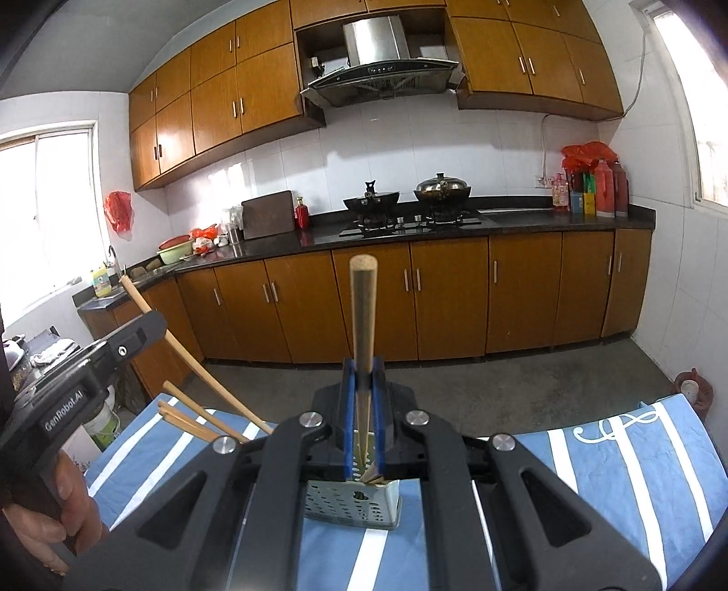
- What is the distance between the camera and the holder at (x=351, y=505)?
A: 111.4 cm B: 23.9 cm C: 51.6 cm D: 240.4 cm
- B
- 100 cm: is the point at (x=470, y=289) farther than that from the camera?
A: Yes B: No
- A
- Depth estimate for the point at (x=333, y=478), please.
A: 2.4 cm B: 1.5 cm C: 6.2 cm D: 3.8 cm
- C
- Figure out whether the point at (x=245, y=375) or the point at (x=484, y=394) is nearer the camera.
A: the point at (x=245, y=375) B: the point at (x=484, y=394)
- B
- What is the distance between the camera and the point at (x=342, y=488)?
A: 10.8 cm B: 21.7 cm C: 15.3 cm
- B
- I'd like to know the distance between the point at (x=342, y=488) and the point at (x=213, y=435).
A: 4.0 cm B: 22.7 cm C: 7.1 cm D: 12.7 cm
- D
